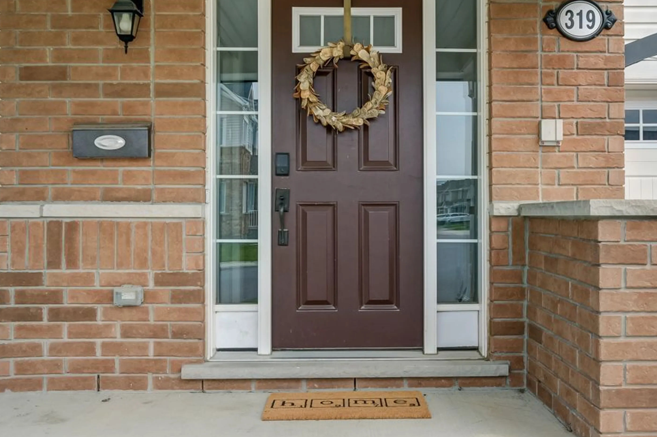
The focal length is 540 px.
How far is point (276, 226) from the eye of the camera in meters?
3.04

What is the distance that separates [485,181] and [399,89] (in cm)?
71

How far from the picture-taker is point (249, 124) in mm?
3089

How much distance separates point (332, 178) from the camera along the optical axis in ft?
9.95

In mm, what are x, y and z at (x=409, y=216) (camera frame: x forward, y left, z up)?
(3020, -460, 13)

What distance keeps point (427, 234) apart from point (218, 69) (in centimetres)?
151

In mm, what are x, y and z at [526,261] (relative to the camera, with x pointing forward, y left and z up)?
(2852, -1075, -232)

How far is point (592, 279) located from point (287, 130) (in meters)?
1.78

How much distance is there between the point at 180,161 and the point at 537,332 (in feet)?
6.77

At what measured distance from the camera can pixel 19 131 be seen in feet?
9.84

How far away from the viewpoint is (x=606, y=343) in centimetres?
195

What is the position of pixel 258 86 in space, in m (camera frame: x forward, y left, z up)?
(3.06, 0.38, 0.74)

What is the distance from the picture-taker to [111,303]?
2927mm

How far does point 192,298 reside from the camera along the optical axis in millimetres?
2908

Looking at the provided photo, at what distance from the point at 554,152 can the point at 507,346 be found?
108 cm

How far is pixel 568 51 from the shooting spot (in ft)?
9.43

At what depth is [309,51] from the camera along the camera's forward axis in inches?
120

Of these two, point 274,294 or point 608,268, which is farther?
point 274,294

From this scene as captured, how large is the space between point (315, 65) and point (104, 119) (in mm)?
1162

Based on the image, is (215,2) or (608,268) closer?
(608,268)
